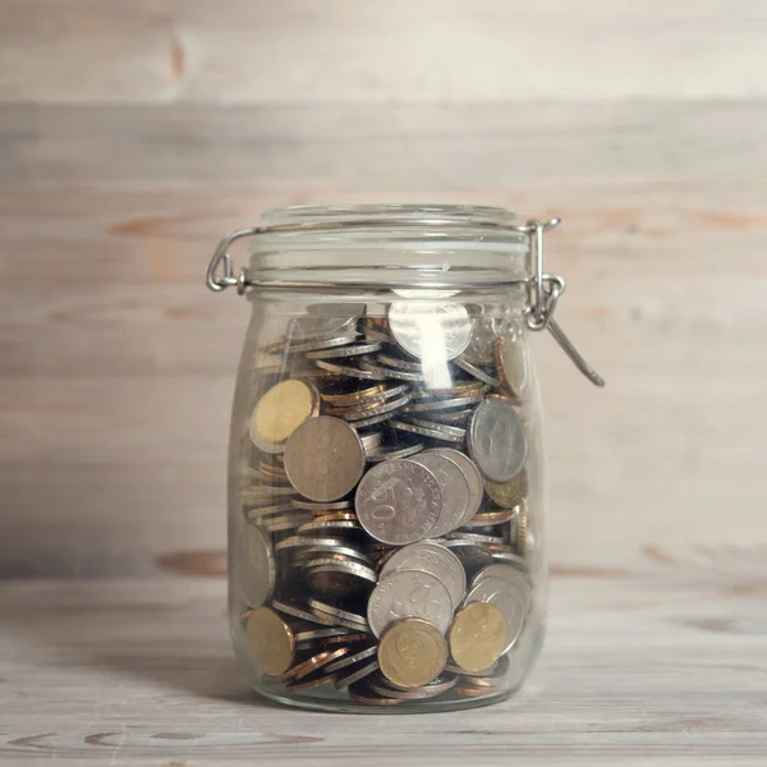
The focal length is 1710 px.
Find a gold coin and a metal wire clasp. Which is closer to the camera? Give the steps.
Gold coin: at (412, 652), depth ≈ 54.6 cm
Metal wire clasp: at (549, 297), depth ≈ 60.9 cm
Depths: 54.6 < 60.9
Answer: gold coin
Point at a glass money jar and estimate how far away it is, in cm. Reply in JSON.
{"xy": [387, 454], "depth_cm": 54.7}
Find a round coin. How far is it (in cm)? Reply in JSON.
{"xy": [430, 565], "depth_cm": 54.7}
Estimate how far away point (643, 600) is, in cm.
73.0
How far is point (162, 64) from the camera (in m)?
0.75
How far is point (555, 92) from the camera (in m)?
0.75
